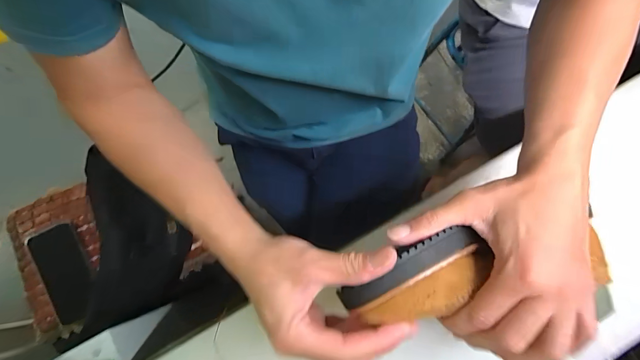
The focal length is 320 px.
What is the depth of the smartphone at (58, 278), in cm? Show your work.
Edges: (45, 230), (83, 318)
True span across the view ≈ 16.1 cm
Span in pixels = √((83 - 45)² + (318 - 230)²) = 96 px
Distance = focal length × true span / span in pixels = 320 × 16.1 / 96 = 53.7 cm
